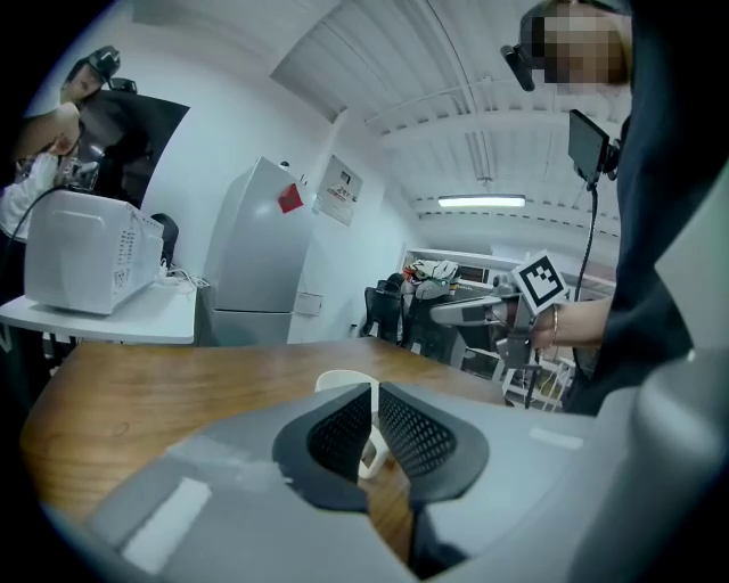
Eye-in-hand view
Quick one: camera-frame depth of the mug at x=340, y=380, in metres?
~0.230 metres

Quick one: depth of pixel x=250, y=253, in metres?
~0.819 metres

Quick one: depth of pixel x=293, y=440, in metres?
~0.048 metres

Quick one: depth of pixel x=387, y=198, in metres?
~2.452 metres

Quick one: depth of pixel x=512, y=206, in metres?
~2.347 metres

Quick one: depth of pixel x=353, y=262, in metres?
~2.001 metres

